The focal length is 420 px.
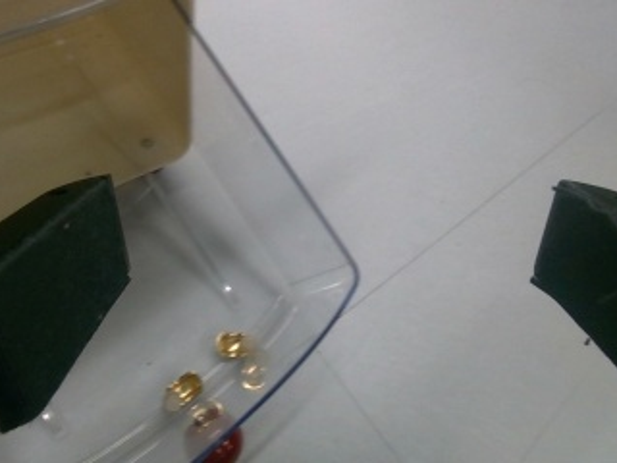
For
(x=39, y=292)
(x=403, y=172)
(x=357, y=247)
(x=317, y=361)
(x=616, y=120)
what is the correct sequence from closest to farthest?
(x=39, y=292), (x=317, y=361), (x=357, y=247), (x=403, y=172), (x=616, y=120)

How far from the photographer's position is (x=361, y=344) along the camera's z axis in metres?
0.179

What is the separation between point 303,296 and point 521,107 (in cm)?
19.9

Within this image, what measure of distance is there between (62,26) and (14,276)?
0.618 feet

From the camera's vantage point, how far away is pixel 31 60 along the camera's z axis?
0.599 ft

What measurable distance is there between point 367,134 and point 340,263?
81 millimetres

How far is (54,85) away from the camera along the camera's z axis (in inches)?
7.10

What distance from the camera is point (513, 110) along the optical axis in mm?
269

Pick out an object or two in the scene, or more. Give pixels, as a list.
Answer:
- clear plastic tray (319, 261)

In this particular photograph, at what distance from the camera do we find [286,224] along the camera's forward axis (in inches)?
7.70

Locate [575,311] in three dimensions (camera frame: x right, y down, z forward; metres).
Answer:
(0.049, 0.015, 0.077)

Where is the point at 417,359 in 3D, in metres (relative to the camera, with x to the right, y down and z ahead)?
(0.047, 0.056, 0.181)

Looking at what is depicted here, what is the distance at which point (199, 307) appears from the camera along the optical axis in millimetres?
170

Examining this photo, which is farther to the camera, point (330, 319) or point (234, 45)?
point (234, 45)

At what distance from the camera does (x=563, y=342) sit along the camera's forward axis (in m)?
0.201

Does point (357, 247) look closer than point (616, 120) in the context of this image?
Yes

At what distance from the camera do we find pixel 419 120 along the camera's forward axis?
9.66 inches

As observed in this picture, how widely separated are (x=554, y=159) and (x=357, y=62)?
13.4cm
